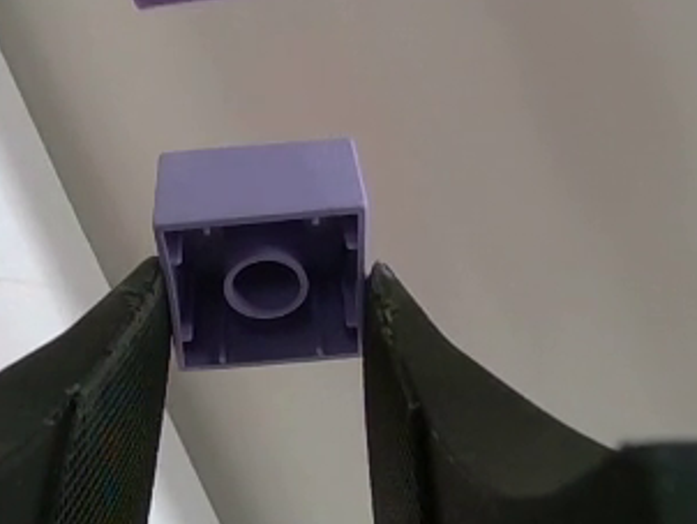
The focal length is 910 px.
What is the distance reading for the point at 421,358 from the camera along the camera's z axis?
103 mm

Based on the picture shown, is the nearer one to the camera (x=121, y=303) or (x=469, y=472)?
(x=469, y=472)

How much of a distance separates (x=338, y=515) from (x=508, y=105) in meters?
0.30

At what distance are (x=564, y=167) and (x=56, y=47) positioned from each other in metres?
0.34

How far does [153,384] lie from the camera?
0.415 ft

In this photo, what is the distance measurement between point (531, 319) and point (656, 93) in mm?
151

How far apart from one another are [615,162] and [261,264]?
41.3 cm

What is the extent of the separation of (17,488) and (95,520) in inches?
1.05

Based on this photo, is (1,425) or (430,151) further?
(430,151)

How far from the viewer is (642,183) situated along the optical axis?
20.32 inches

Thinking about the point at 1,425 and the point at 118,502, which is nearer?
the point at 1,425

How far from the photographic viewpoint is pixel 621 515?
0.125 ft

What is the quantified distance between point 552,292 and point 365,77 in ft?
0.56

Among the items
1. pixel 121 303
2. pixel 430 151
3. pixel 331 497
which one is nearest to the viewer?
pixel 121 303

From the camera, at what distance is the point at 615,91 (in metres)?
0.51

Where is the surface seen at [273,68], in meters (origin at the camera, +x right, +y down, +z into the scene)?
(-0.047, -0.122, 0.559)

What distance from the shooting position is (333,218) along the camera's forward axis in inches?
5.43

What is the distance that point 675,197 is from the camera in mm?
513

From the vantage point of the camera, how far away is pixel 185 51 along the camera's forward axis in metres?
0.57

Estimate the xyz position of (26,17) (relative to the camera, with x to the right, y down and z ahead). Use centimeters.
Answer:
(-22.1, -16.8, 59.7)

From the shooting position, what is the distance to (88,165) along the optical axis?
61.4 centimetres

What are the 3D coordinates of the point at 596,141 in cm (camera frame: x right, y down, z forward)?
(14.0, -6.9, 51.6)

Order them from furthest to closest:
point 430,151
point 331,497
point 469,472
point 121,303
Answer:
point 331,497
point 430,151
point 121,303
point 469,472
